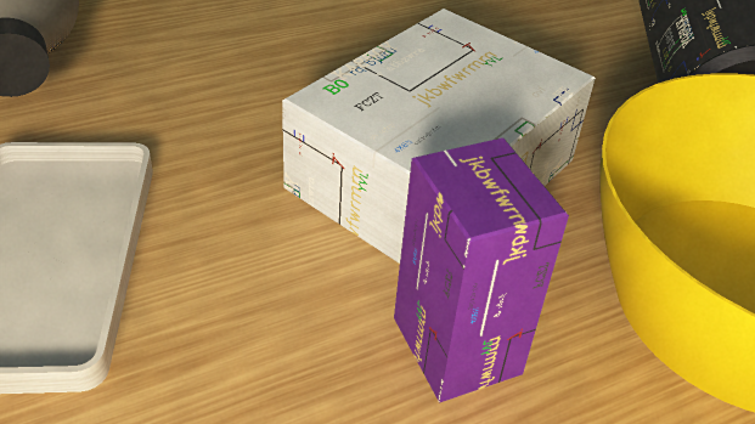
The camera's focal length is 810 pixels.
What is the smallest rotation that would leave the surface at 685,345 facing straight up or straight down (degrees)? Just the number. 70
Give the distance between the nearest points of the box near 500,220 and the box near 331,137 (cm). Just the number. 0.8
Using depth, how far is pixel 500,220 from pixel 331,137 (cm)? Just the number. 9.5
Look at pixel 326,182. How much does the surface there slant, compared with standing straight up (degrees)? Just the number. 0
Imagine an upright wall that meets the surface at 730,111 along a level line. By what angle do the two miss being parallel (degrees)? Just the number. 14
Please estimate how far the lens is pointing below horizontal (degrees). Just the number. 43
